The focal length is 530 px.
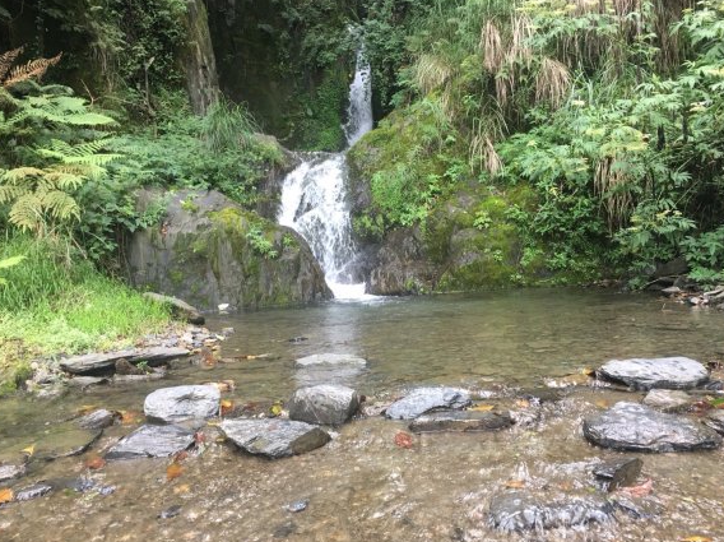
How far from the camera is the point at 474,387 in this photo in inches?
128

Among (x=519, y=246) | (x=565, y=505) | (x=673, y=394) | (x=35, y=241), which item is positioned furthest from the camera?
(x=519, y=246)

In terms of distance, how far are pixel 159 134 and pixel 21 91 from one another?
2760 millimetres

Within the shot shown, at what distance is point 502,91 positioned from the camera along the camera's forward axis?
886cm

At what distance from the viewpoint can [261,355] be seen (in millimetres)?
4421

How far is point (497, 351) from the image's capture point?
13.3 ft

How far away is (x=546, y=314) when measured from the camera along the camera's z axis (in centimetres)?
545

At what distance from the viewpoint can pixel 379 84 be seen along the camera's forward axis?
13489mm

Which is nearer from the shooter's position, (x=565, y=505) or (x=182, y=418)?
(x=565, y=505)

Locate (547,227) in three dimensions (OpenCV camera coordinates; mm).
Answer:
(2780, -649, 7862)

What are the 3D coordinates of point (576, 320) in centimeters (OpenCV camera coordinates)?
(206, 48, 503)

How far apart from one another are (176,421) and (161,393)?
30cm

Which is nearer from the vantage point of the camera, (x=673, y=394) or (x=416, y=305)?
(x=673, y=394)

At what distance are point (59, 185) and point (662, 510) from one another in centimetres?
611

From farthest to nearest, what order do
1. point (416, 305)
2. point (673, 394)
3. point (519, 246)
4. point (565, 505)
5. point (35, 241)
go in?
point (519, 246), point (416, 305), point (35, 241), point (673, 394), point (565, 505)

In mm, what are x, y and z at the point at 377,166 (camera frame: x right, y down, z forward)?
(285, -1867, 9398)

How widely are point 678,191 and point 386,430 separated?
604cm

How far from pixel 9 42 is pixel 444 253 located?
748 centimetres

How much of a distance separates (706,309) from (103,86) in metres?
9.38

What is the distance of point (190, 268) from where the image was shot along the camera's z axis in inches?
288

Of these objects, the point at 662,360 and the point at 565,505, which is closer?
the point at 565,505

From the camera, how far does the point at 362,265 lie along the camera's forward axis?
351 inches

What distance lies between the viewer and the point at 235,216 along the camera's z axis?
7.72 meters
